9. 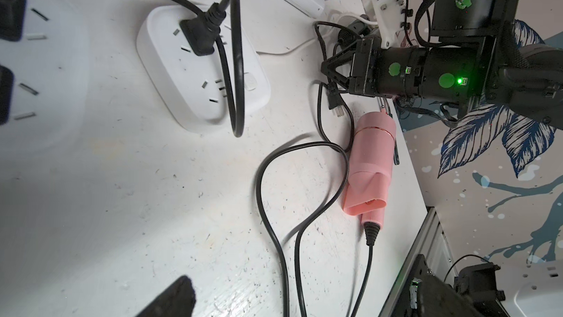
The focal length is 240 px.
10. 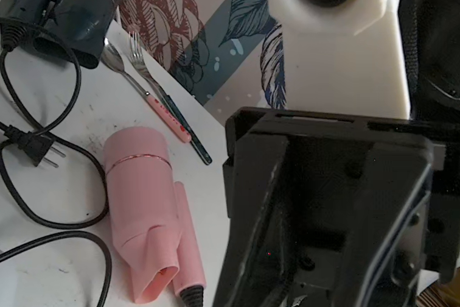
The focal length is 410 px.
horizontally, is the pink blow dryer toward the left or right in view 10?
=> left
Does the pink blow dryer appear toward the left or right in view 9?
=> right
